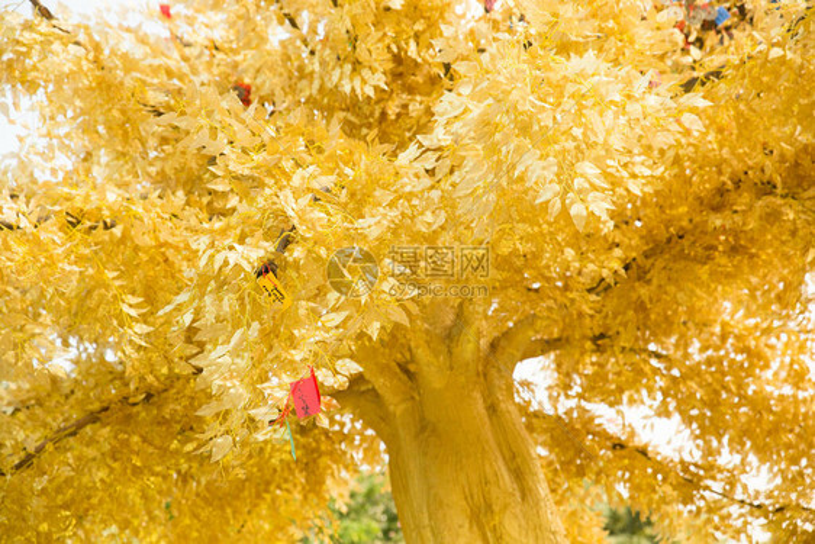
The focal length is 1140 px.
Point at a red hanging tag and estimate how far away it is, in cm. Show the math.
Pixel: (306, 396)
Opposite edges: (306, 417), (312, 367)
Apparent span = √((312 - 306)² + (417 - 367)²) = 50 px
Real span ≈ 9.5 cm
Depth = focal length · real span / apparent span = 1140 · 9.5 / 50 = 216.6 cm
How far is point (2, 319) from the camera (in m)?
2.500
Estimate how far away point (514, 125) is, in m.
2.089
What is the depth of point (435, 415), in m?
3.127
